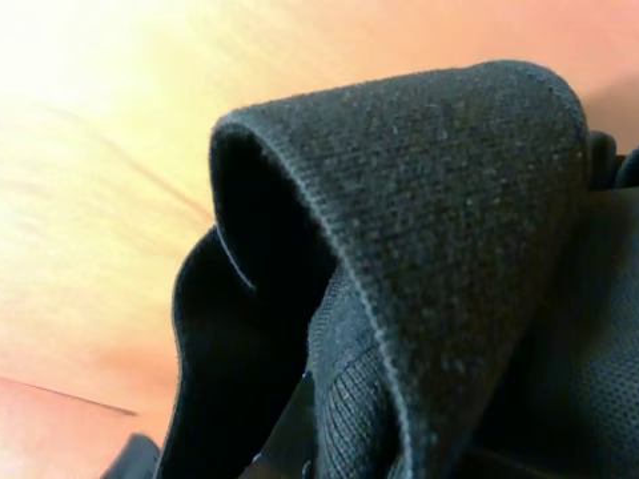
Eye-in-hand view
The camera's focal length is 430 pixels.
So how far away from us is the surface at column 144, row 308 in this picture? 43.3 centimetres
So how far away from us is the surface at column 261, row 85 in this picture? 19.6 centimetres
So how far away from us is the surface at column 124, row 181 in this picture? 27.5 centimetres
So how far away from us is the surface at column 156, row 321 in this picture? 46.1 centimetres
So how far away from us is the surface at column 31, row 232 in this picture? 35.5 centimetres
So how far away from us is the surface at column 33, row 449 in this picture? 93.9 centimetres
